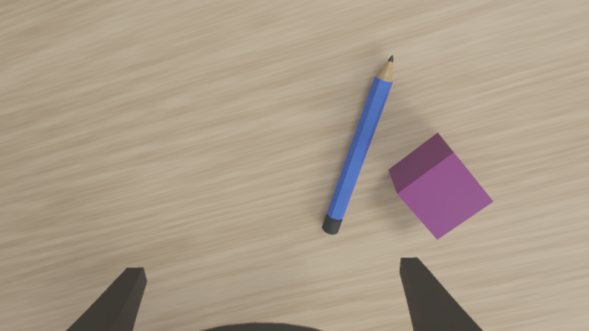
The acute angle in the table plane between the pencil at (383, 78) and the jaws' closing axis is 71 degrees.
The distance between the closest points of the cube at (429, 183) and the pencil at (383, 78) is 0.015 meters.
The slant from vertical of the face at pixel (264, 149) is 90 degrees.
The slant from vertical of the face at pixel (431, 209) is 90 degrees.
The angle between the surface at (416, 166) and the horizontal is 90 degrees.
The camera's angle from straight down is 21 degrees.
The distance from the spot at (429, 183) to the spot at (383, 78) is 0.054 meters.
